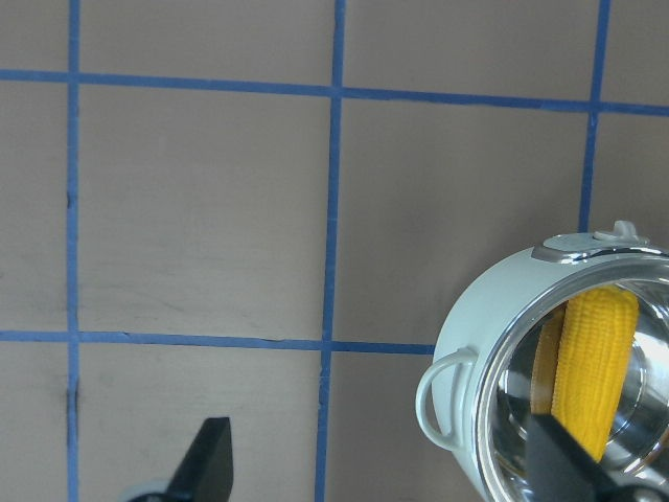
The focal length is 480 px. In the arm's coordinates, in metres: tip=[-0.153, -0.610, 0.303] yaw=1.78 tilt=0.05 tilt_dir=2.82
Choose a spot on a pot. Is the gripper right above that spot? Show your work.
Pot: pixel (479, 373)
Going straight down, the gripper lands at: (343, 292)
Error right in the image ≈ 0.092 m
Error up in the image ≈ -0.041 m
Image right, in the arm's axes = (cos(yaw), sin(yaw)) = (cos(1.78), sin(1.78)) = (-0.208, 0.978)
Image up, in the arm's axes = (-sin(yaw), cos(yaw)) = (-0.978, -0.208)
Move = error right · image right + error up · image up = 0.092 · (-0.208, 0.978) + (-0.041) · (-0.978, -0.208) = (0.021, 0.099) m
Target = tip + move = (-0.153, -0.610) + (0.021, 0.099) = (-0.132, -0.511) m
Distance to move = √(0.021² + 0.099²) = 0.101 m
Lined up (within 0.02 m)? 0.101 ≥ 0.02, so no
